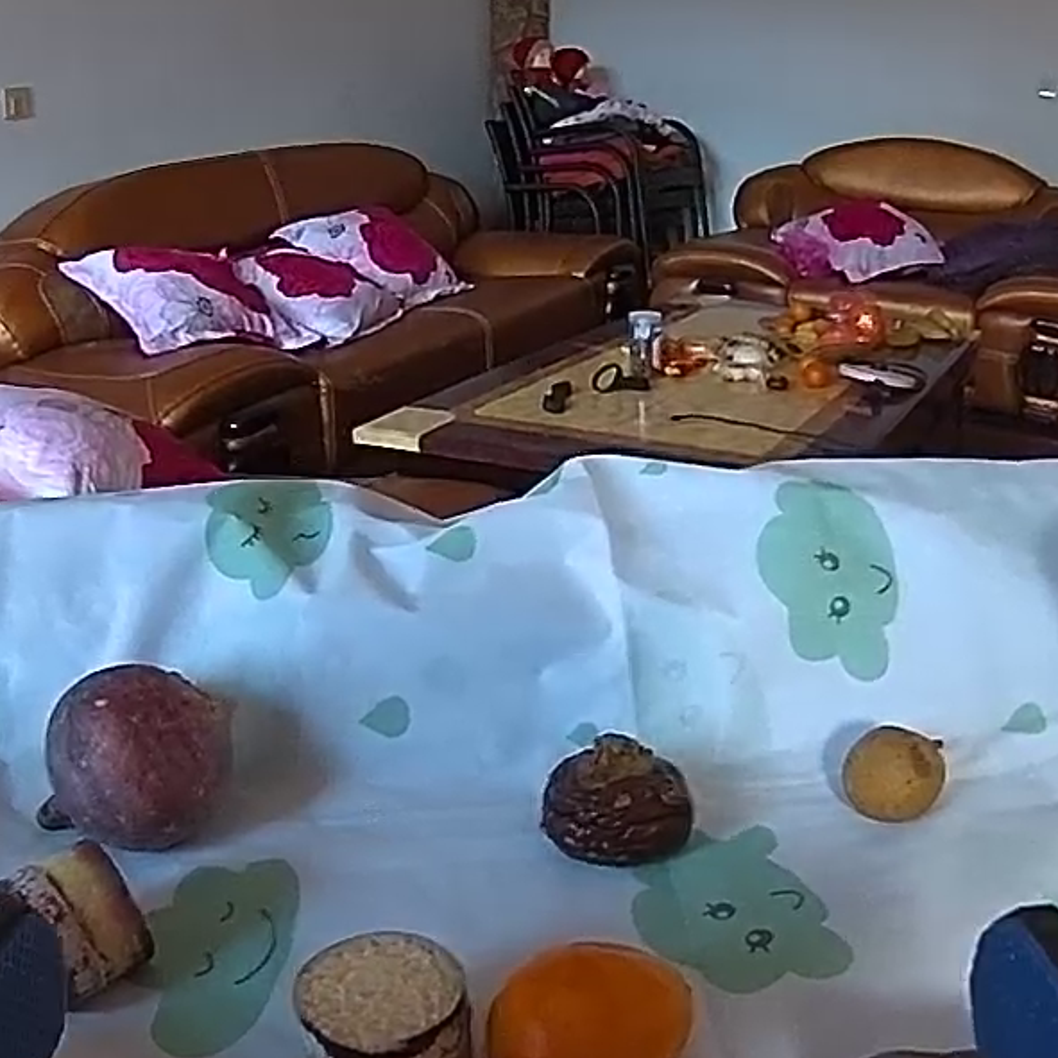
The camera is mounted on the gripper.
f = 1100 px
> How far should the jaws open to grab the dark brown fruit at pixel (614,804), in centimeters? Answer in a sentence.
Side to side, the width of the dark brown fruit at pixel (614,804) is about 3.7 cm.
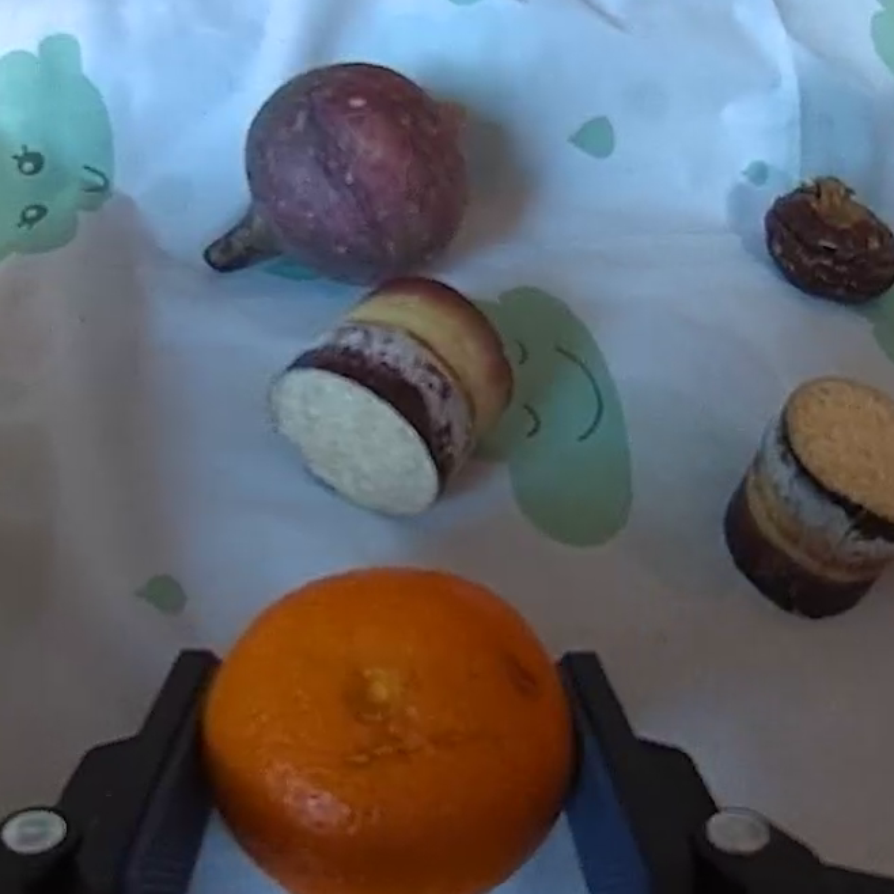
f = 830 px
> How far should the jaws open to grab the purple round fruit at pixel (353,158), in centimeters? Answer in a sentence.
Side to side, the width of the purple round fruit at pixel (353,158) is about 4.6 cm.
